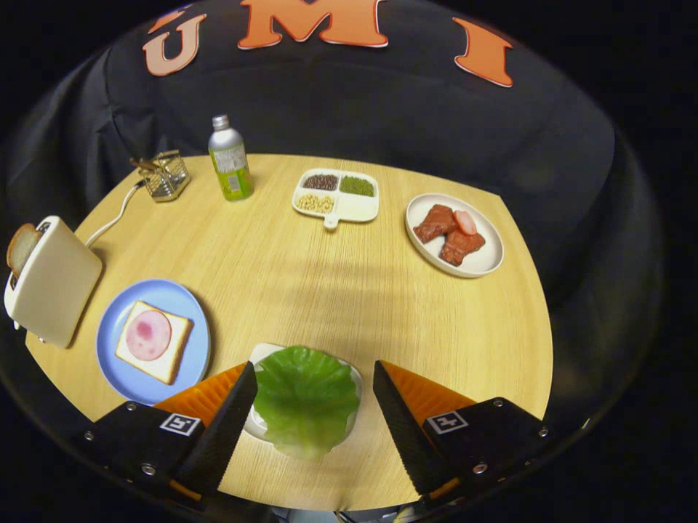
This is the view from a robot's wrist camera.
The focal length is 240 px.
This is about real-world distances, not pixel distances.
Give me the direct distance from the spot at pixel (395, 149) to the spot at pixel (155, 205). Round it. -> 61 cm
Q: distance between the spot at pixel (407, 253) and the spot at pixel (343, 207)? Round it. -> 14 cm
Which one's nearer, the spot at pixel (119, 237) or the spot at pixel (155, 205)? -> The spot at pixel (119, 237)
